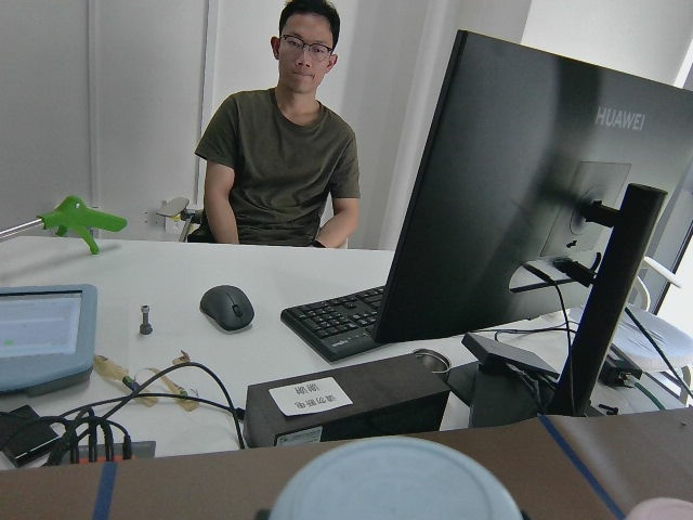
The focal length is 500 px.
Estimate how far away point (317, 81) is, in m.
1.512
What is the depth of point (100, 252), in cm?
92.8
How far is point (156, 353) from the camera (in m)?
0.681
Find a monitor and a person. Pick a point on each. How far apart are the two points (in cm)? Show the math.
Monitor: pixel (521, 206), depth ≈ 53.9 cm
Person: pixel (285, 163), depth ≈ 154.2 cm
Difference across the image ≈ 44.7 cm
Depth difference = 154.2 − 53.9 = 100.3 cm
Total distance = √(difference across the image² + depth difference²) = √(44.7² + 100.3²) = 109.8 cm
